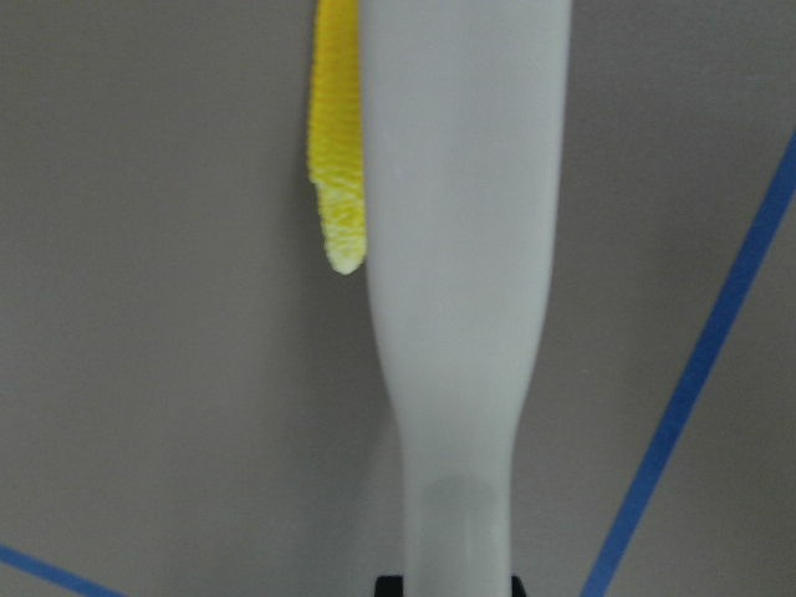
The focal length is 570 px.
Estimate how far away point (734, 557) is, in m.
0.26
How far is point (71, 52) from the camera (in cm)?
25.8
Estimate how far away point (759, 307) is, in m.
0.23
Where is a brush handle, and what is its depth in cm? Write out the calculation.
Pixel: (465, 75)
Edges: (371, 298), (546, 298)
Apparent size = 546 - 371 = 175 px
Physical size ≈ 4.0 cm
Depth = focal length × physical size / apparent size = 570 × 4.0 / 175 = 13.0 cm
